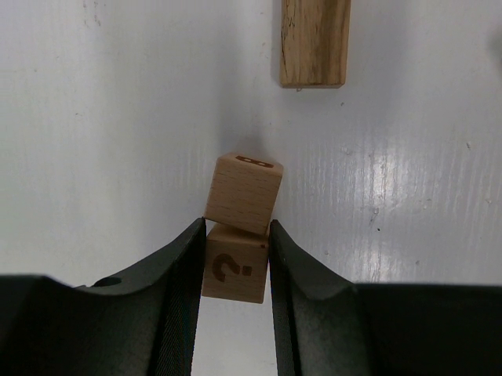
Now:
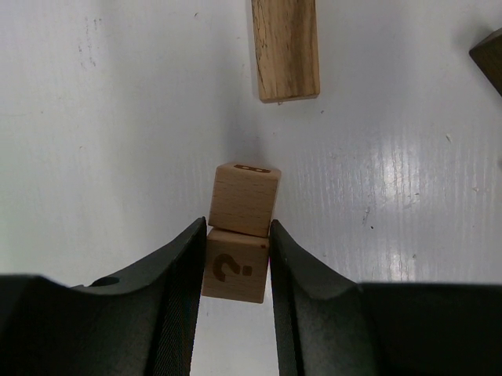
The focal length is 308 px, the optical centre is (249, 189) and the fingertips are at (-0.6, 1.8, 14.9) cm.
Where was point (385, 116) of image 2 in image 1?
[407, 116]
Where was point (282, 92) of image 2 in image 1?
[305, 77]
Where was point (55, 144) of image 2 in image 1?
[48, 107]
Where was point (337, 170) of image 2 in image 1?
[350, 167]
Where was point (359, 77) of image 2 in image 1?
[386, 71]
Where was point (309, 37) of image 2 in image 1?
[341, 22]
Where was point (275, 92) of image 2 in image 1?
[297, 76]
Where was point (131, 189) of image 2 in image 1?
[128, 165]
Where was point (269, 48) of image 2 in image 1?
[296, 28]
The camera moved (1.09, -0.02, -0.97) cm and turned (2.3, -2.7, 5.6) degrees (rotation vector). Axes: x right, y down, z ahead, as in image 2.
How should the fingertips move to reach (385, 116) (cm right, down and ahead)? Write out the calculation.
Match in image 1: (407, 116)
Lens distortion: small
Without the rotation = (407, 116) rotated by (-2.3, 2.7, -5.6) degrees = (417, 111)
Parallax in x = 417 - 385 = 32 px
Pixels from centre = 417 - 249 = 168 px
Depth = (focal length * move right - pixels from centre * move ahead) / parallax = (308 * 1.09 - 168 * (-0.97)) / 32 = (335.72 - (-162.96)) / 32 = 498.68 / 32 = 15.6 cm
Right of the camera = (x - centre x) * depth / focal length = (385 - 249) * 15.6 / 308 = 6.9 cm
Down from the camera = (y - centre y) * depth / focal length = (116 - 189) * 15.6 / 308 = -3.7 cm
Offset = (right, down, depth) - fingertips = (6.9, -3.7, 15.6) - (-0.6, 1.8, 14.9) = (7.5, -5.5, 0.7) cm
Between the fingers? no
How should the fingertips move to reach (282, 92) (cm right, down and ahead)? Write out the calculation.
Match in image 1: (305, 77)
Lens distortion: small
Without the rotation = (305, 77) rotated by (-2.3, 2.7, -5.6) degrees = (309, 84)
Parallax in x = 309 - 282 = 27 px
Pixels from centre = 309 - 249 = 60 px
Depth = (focal length * move right - pixels from centre * move ahead) / parallax = (308 * 1.09 - 60 * (-0.97)) / 27 = (335.72 - (-58.2)) / 27 = 393.92 / 27 = 14.6 cm
Right of the camera = (x - centre x) * depth / focal length = (282 - 249) * 14.6 / 308 = 1.6 cm
Down from the camera = (y - centre y) * depth / focal length = (92 - 189) * 14.6 / 308 = -4.6 cm
Offset = (right, down, depth) - fingertips = (1.6, -4.6, 14.6) - (-0.6, 1.8, 14.9) = (2.2, -6.4, -0.3) cm
Between the fingers? no
